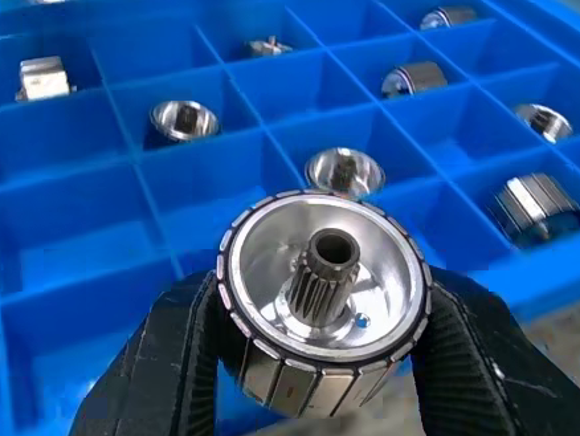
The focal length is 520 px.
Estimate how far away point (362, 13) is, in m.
0.278
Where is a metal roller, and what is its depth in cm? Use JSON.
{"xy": [325, 280], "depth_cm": 8.1}
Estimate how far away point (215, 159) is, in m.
0.205
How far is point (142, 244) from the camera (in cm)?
20.0
